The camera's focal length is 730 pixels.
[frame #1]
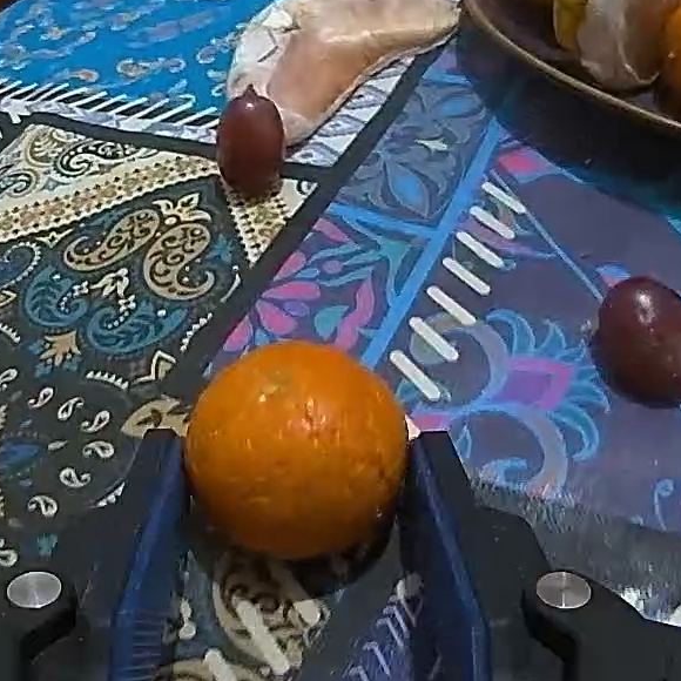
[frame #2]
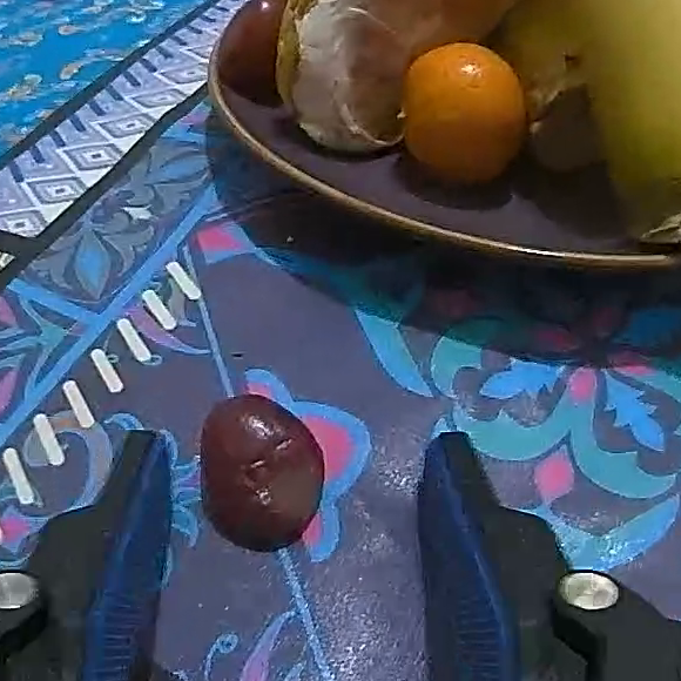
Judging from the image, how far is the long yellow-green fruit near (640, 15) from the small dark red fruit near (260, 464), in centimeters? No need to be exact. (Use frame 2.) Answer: 11 cm
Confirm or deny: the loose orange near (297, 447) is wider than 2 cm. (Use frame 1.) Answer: Yes
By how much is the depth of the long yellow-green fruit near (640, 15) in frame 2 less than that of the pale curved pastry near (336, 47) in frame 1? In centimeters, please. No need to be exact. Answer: 10 cm
